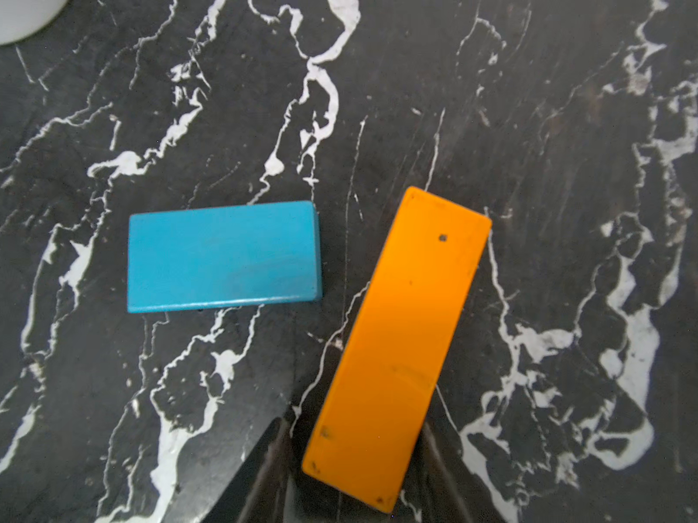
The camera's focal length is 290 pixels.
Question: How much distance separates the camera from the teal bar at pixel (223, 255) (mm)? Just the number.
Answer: 89

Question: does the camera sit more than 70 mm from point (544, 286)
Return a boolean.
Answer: True

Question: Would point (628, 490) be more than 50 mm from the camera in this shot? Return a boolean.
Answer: True

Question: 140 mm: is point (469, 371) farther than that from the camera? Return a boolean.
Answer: False

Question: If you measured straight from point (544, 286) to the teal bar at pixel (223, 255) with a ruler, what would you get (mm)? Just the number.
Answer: 106

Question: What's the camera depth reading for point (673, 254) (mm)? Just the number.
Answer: 100

